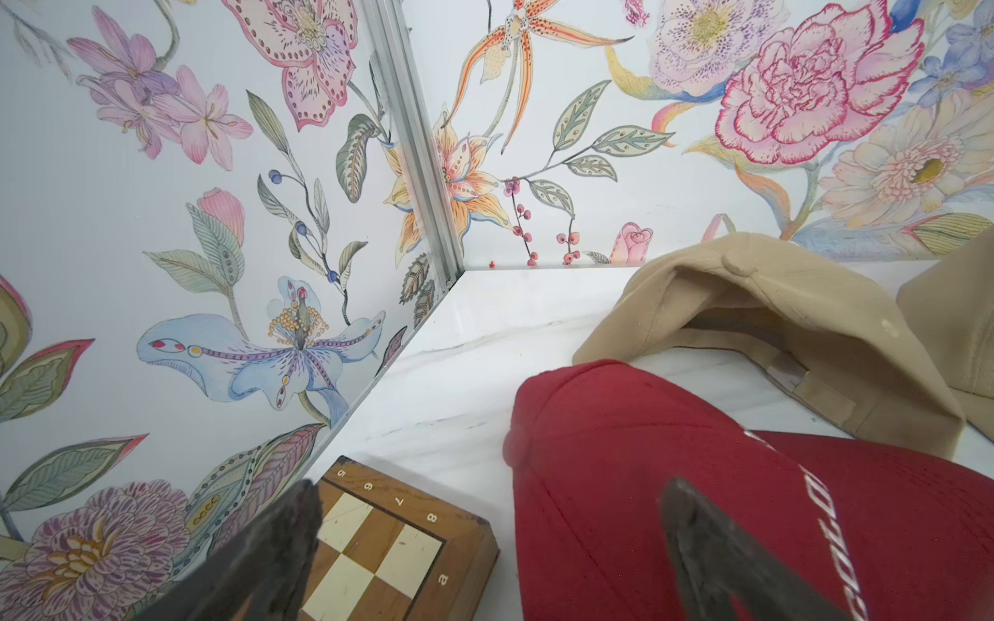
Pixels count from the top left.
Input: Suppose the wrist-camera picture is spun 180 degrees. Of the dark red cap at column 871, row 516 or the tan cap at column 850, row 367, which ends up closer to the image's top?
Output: the dark red cap
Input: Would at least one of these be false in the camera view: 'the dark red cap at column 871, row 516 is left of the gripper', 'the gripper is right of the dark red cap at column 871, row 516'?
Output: yes
